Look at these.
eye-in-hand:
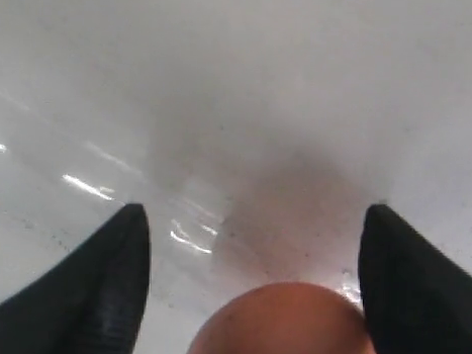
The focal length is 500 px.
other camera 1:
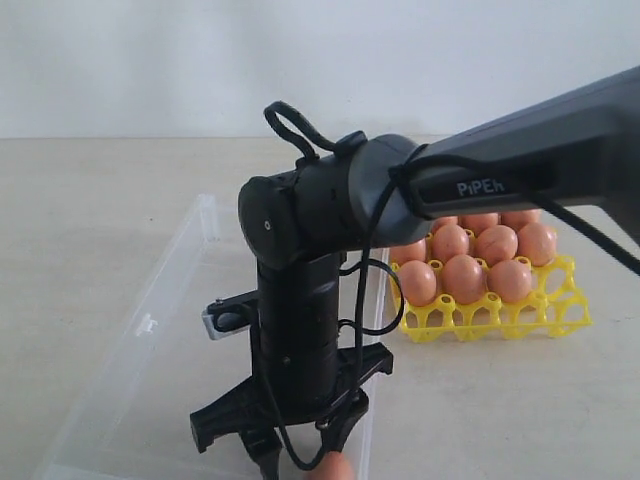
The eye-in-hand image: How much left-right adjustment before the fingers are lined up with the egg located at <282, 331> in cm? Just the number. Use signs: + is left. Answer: -0.5
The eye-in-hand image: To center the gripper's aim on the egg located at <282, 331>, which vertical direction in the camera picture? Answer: down
